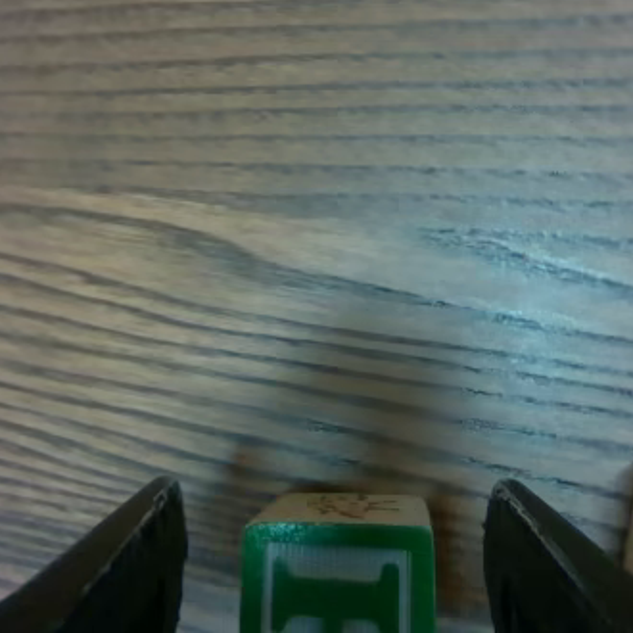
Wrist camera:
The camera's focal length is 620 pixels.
end effector tip to the cube at (340, 553) distance (inches) ... 0.3
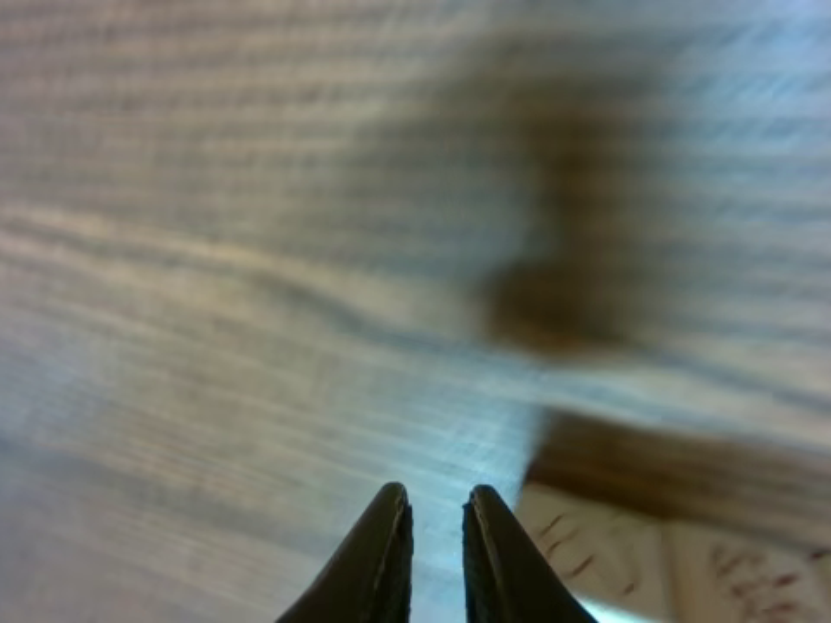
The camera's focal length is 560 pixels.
end effector tip to the whitish block at (745, 580) distance (inches) ... 2.5
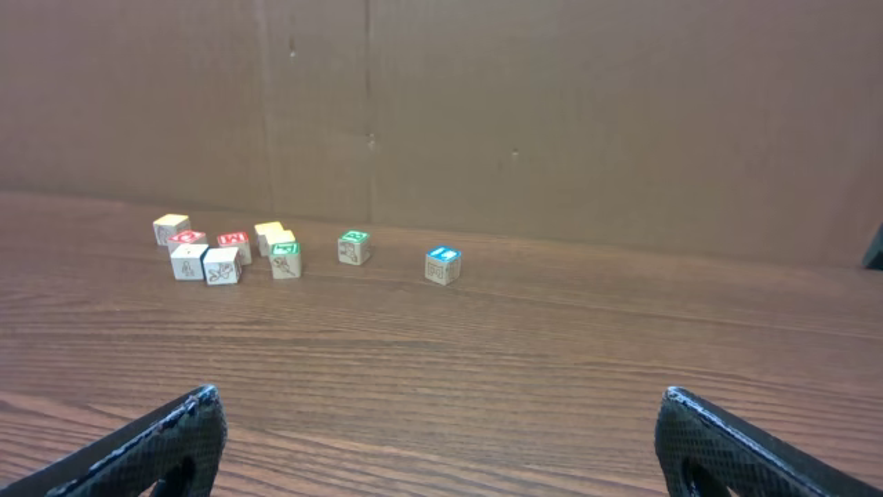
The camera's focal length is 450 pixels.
end effector tip to the cube at (443, 257) distance (inches) ... 15.7
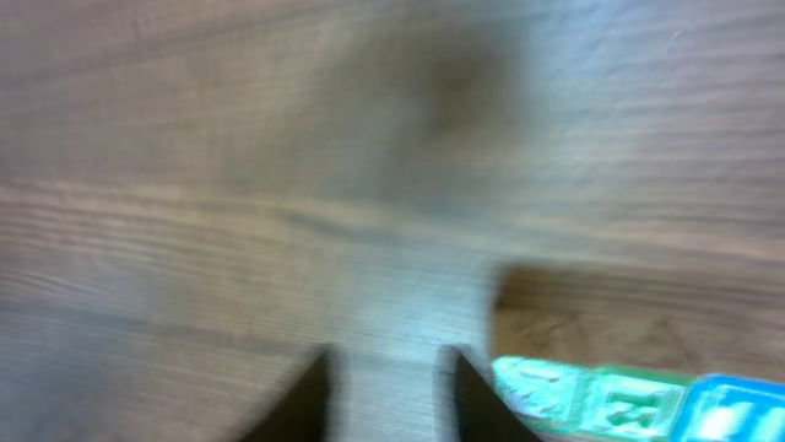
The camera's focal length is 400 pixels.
end effector tip to the blue-printed block at (734, 405) distance (inches) ... 4.4
